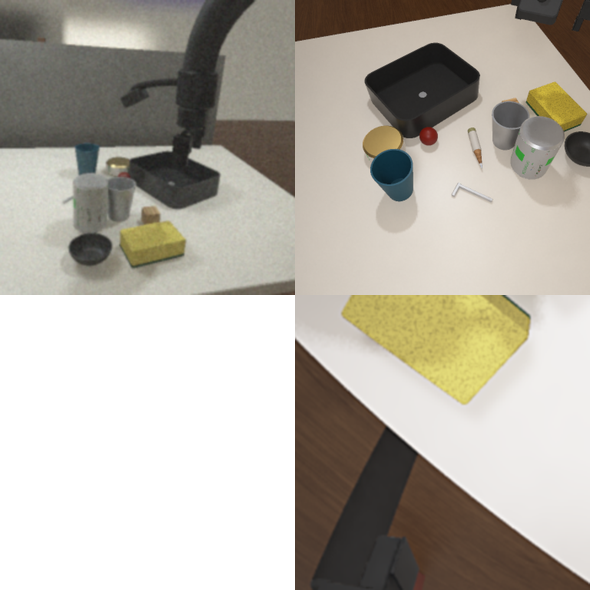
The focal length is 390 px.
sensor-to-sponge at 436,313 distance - 24.4 cm
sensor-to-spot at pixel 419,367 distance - 27.2 cm
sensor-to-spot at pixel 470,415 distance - 33.4 cm
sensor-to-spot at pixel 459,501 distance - 177.6 cm
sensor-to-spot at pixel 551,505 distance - 38.0 cm
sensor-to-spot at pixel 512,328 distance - 23.9 cm
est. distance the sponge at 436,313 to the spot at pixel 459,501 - 157.2 cm
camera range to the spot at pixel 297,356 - 149.3 cm
